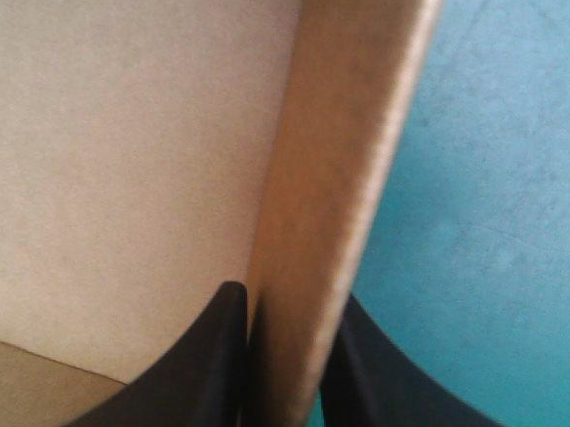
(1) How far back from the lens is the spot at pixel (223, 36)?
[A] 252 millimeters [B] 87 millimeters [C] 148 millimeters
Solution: [C] 148 millimeters
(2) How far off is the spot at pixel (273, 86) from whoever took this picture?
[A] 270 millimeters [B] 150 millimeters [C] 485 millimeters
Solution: [B] 150 millimeters
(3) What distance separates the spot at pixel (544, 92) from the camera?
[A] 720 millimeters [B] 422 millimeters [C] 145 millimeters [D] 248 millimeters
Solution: [C] 145 millimeters
